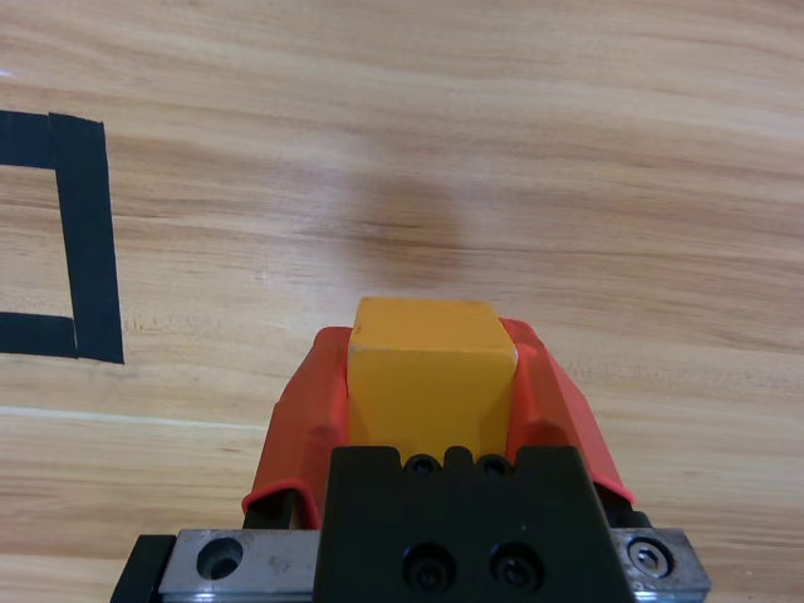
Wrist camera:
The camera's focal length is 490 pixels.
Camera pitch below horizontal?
approx. 70 degrees
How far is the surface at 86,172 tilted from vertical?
approx. 90 degrees
